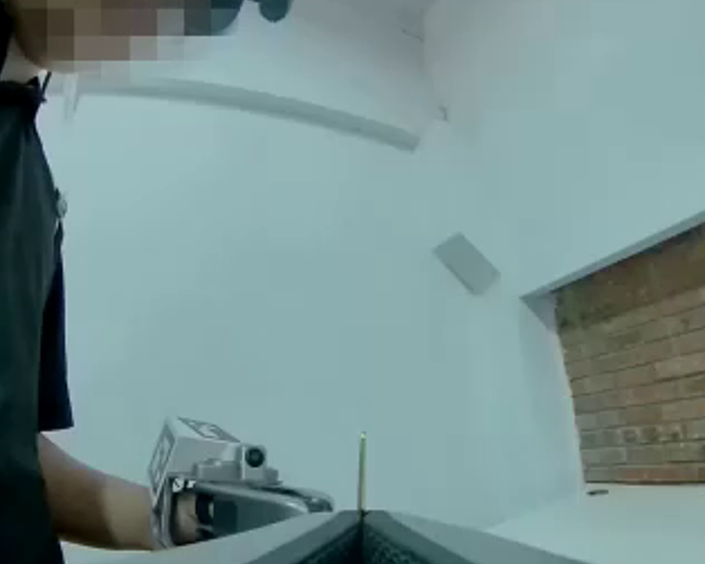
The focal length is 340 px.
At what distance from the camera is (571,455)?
2.875ft

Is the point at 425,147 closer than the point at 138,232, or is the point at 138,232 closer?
the point at 138,232

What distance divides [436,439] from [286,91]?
1285 millimetres

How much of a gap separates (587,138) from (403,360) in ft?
2.826

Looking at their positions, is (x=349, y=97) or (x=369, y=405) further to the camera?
(x=349, y=97)

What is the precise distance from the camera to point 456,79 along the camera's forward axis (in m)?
1.459

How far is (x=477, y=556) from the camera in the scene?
61 mm

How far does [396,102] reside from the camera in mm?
1405

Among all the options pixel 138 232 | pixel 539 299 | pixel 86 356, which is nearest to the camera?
pixel 86 356

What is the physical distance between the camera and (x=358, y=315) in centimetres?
93.6

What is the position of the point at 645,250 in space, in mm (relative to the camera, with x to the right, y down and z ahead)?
(839, -131, 805)

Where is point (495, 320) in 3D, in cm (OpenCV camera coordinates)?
(47.7, 11.7, 107.7)

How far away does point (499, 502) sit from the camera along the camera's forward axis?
32.47 inches

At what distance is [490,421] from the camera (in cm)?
93.1

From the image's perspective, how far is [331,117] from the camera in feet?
4.032

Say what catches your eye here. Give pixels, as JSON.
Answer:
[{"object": "spoon", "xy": [362, 470]}]

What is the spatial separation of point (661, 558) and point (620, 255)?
739 millimetres

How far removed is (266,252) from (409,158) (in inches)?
27.08
